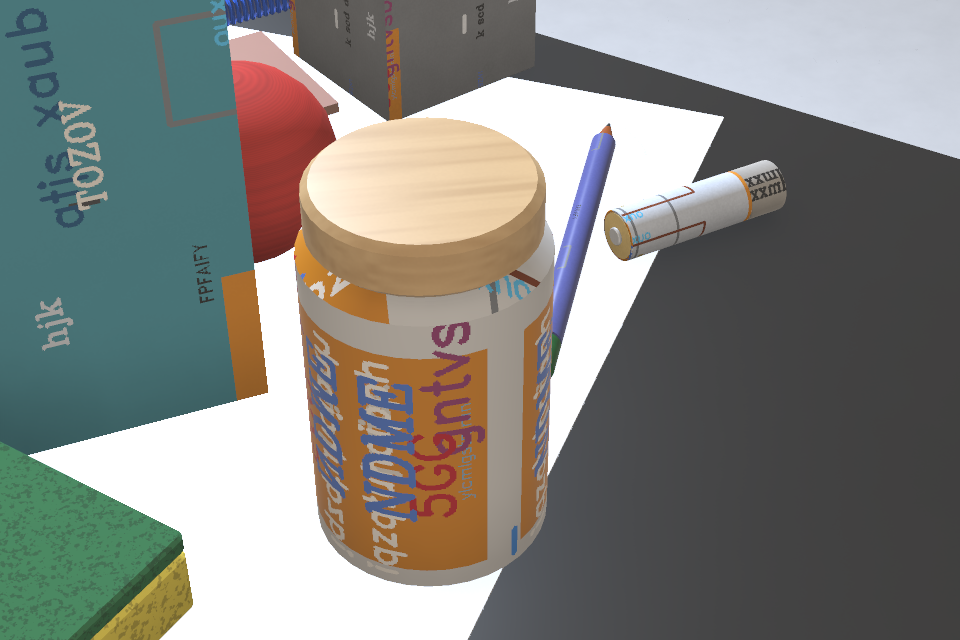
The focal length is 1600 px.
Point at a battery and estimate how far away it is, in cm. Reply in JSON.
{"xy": [694, 210], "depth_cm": 54.6}
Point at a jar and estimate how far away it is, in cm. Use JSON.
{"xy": [427, 347], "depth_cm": 37.4}
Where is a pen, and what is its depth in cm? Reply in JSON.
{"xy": [579, 234], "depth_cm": 54.6}
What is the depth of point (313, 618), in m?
0.42
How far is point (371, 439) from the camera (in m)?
0.40
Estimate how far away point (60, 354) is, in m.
0.46
